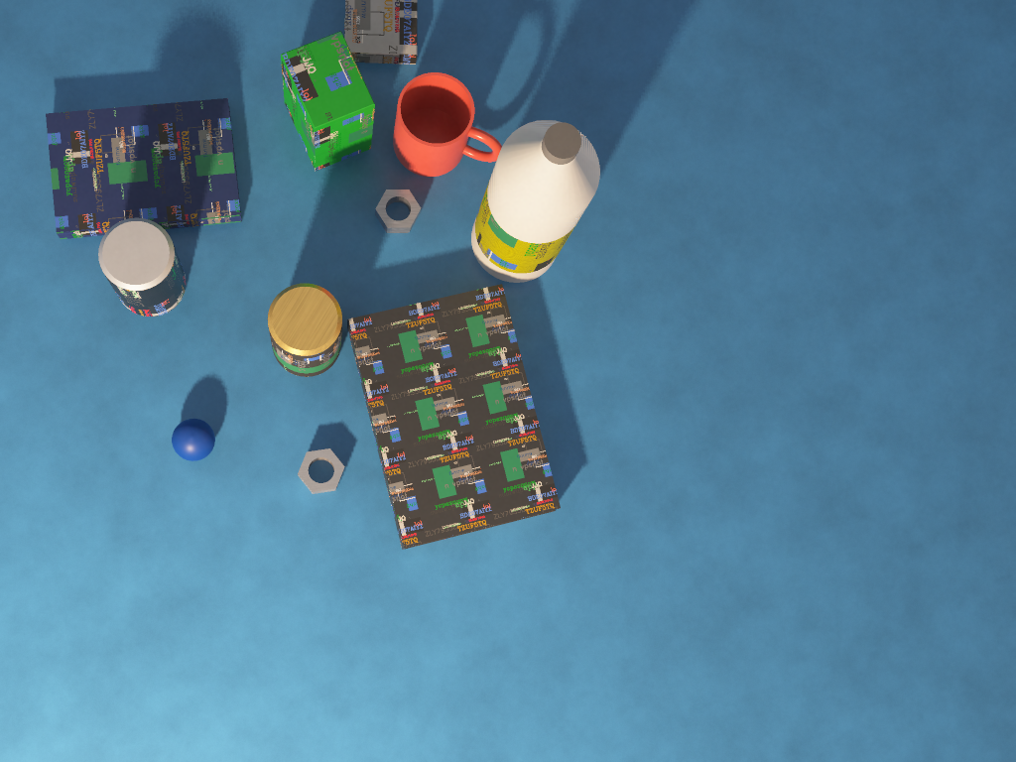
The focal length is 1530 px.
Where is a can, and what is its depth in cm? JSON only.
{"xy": [306, 329], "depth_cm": 135.2}
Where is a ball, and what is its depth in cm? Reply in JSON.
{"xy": [193, 440], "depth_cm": 140.7}
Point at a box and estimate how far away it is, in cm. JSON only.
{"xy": [327, 100], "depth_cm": 137.9}
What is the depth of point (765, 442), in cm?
151.1
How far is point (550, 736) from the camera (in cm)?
144.0
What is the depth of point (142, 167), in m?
1.460
